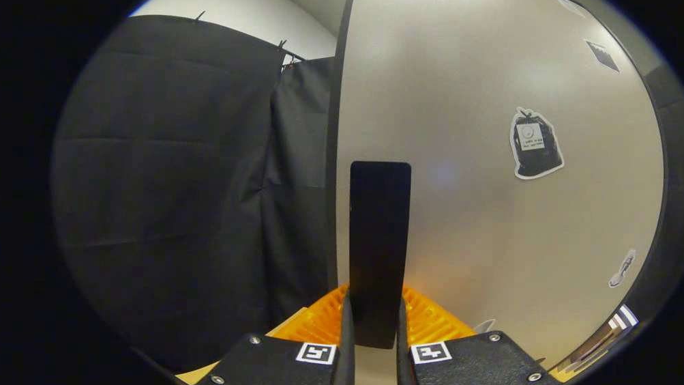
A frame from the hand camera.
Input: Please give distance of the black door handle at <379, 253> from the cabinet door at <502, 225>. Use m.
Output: Straight line: 0.081 metres.
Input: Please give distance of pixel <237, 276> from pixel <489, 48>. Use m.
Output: Straight line: 0.951 metres.
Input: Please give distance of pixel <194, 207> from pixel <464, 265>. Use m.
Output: Straight line: 0.806 metres.
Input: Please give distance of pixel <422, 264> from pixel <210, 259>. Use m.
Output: Straight line: 0.804 metres.
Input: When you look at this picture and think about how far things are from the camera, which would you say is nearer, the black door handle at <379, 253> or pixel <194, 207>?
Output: The black door handle at <379, 253> is nearer.
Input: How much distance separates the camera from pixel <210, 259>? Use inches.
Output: It's about 26.5 inches away.
